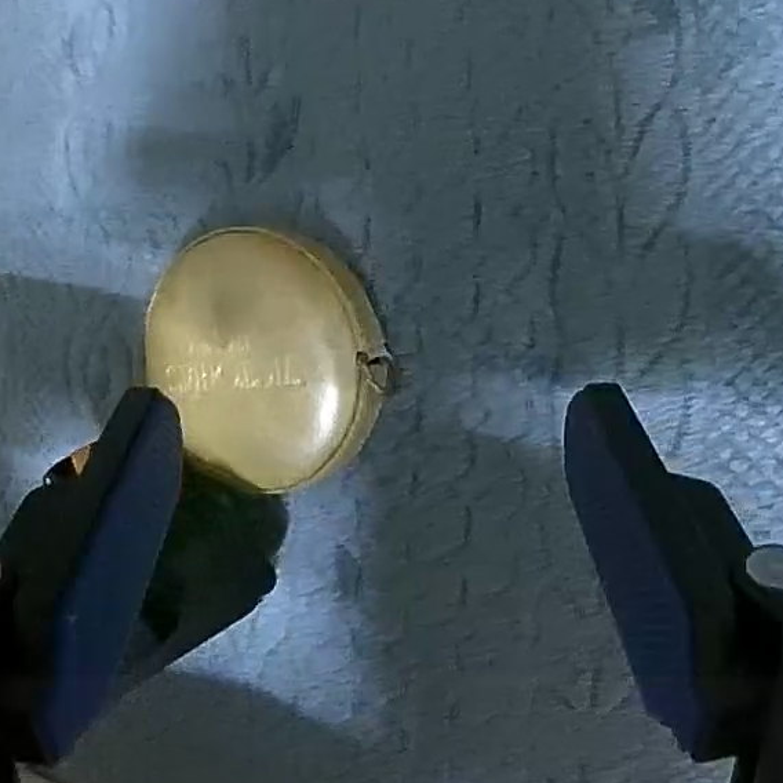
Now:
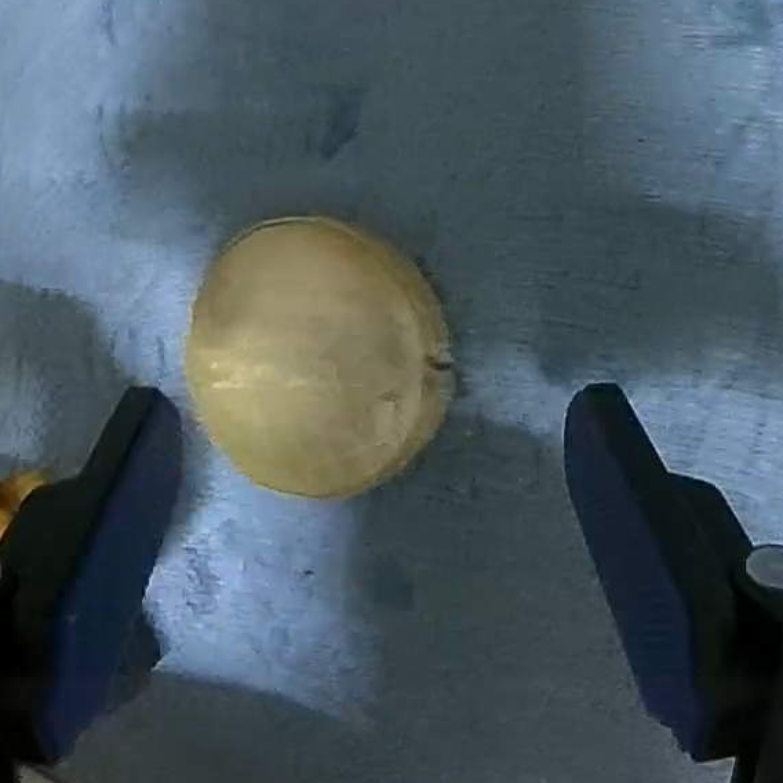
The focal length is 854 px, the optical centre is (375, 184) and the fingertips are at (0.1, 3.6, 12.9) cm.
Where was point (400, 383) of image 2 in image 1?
[337, 380]
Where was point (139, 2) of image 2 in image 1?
[98, 37]
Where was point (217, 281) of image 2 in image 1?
[168, 294]
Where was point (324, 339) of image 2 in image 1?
[266, 342]
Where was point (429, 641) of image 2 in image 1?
[399, 636]
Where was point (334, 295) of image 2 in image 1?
[274, 300]
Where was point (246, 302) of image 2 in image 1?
[193, 311]
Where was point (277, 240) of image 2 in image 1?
[219, 252]
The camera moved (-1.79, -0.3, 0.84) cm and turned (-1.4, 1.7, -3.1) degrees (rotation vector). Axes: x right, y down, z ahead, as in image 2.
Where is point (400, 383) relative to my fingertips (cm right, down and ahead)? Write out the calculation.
Same point in image 1: (337, 380)
Lens distortion: small
Without the rotation = (337, 380) rotated by (1.4, -1.7, 3.1) degrees = (302, 356)
Disparity in x = 302 - 400 = -98 px
Pixels from centre = 302 - 375 = -73 px
Depth = (focal length * move right - pixels from centre * move ahead) / disparity = (854 * (-1.79) - (-73) * 0.84) / (-98) = (-1528.66 - (-61.32)) / (-98) = -1467.34 / (-98) = 15.0 cm
Right of the camera = (x - centre x) * depth / focal length = (400 - 375) * 15.0 / 854 = 0.4 cm
Down from the camera = (y - centre y) * depth / focal length = (383 - 184) * 15.0 / 854 = 3.5 cm
From the fingertips = (right, down, depth) - fingertips = (0.4, 3.5, 15.0) - (0.1, 3.6, 12.9) = (0.3, -0.1, 2.1) cm
Between the fingers? no
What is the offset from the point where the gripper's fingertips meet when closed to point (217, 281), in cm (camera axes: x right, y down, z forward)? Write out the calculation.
Same point in image 1: (168, 294)
Lens distortion: small
Without the rotation = (168, 294) rotated by (1.4, -1.7, 3.1) degrees = (136, 262)
Disparity in x = 136 - 217 = -81 px
Pixels from centre = 136 - 375 = -239 px
Depth = (focal length * move right - pixels from centre * move ahead) / disparity = (854 * (-1.79) - (-239) * 0.84) / (-81) = (-1528.66 - (-200.76)) / (-81) = -1327.9 / (-81) = 16.4 cm
Right of the camera = (x - centre x) * depth / focal length = (217 - 375) * 16.4 / 854 = -3.0 cm
Down from the camera = (y - centre y) * depth / focal length = (281 - 184) * 16.4 / 854 = 1.9 cm
From the fingertips = (right, down, depth) - fingertips = (-3.0, 1.9, 16.4) - (0.1, 3.6, 12.9) = (-3.1, -1.7, 3.5) cm
Between the fingers? no
